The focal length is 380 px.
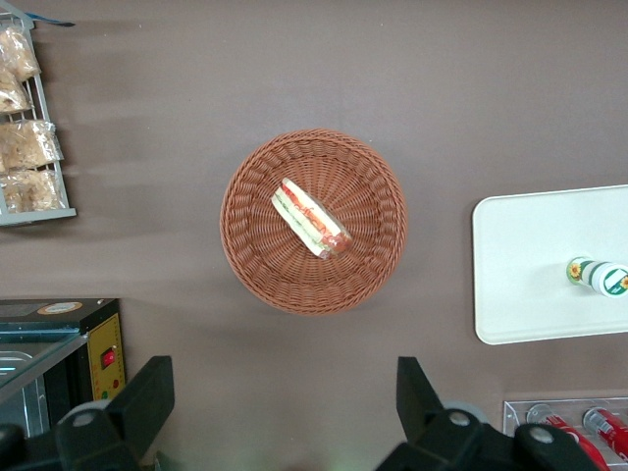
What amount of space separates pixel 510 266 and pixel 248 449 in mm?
568

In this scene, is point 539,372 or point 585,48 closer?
point 585,48

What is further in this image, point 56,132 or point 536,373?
point 536,373

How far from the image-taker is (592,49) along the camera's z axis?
0.60 meters

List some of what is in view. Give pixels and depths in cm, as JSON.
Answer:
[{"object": "tray", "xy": [520, 266], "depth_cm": 64.9}]

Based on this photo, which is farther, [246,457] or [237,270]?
[246,457]

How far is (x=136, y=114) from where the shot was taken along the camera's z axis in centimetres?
60.1

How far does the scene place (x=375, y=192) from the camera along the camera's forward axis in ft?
1.96

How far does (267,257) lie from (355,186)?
0.18 metres

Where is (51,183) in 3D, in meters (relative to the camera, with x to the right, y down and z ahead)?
(-0.403, -0.086, 0.575)

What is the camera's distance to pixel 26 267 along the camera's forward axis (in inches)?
25.01

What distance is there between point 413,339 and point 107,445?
2.079 ft

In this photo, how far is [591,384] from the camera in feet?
2.26

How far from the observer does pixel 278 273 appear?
62.5 cm

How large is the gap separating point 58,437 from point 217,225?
21.81 inches

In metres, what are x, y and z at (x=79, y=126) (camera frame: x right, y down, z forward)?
(-0.376, -0.182, 0.600)

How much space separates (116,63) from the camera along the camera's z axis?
589mm

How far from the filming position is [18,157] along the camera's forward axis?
0.55m
